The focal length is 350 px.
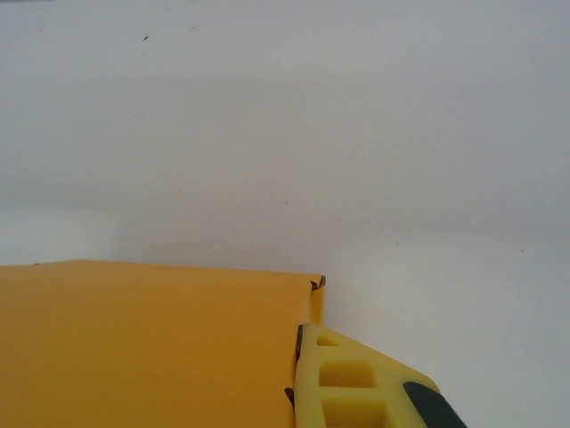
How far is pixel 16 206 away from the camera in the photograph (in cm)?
26.7

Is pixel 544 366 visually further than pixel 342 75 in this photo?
No

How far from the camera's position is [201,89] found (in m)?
0.278

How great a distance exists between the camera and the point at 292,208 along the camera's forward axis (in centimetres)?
23.8

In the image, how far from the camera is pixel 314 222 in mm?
233

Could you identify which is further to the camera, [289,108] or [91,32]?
[91,32]

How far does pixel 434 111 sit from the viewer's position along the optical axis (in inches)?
9.72

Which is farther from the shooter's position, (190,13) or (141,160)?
(190,13)

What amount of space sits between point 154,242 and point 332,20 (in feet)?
0.737

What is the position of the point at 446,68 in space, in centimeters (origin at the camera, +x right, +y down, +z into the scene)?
(11.9, -10.8, 25.7)

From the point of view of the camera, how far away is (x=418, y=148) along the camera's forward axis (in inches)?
9.43

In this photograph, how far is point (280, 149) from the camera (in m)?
0.253

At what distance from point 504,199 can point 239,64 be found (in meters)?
0.219

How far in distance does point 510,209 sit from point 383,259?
87 mm

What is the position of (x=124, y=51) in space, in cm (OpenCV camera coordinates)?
(-14.2, -14.2, 30.1)

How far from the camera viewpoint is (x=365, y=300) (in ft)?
0.702

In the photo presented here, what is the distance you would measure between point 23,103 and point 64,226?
0.418 ft
